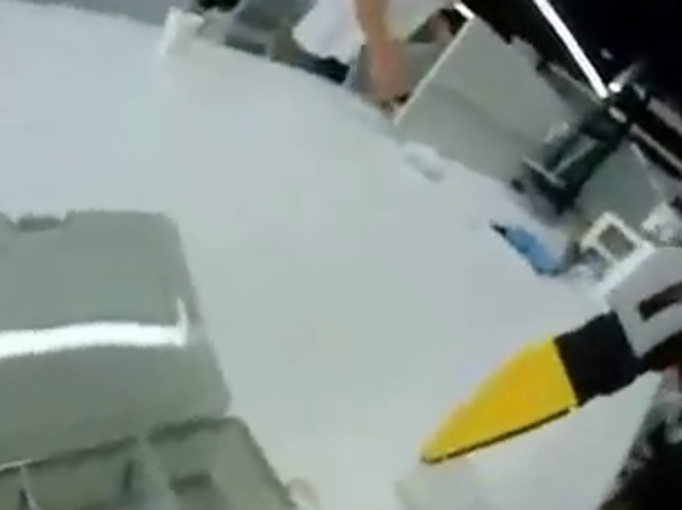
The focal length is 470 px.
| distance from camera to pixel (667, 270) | 0.12 meters |
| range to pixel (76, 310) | 0.20 meters |
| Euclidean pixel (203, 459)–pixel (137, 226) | 0.13 meters |
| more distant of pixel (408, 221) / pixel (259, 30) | Pixel (259, 30) |
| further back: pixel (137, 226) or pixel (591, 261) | Pixel (591, 261) |
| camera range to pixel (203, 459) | 0.19 meters |
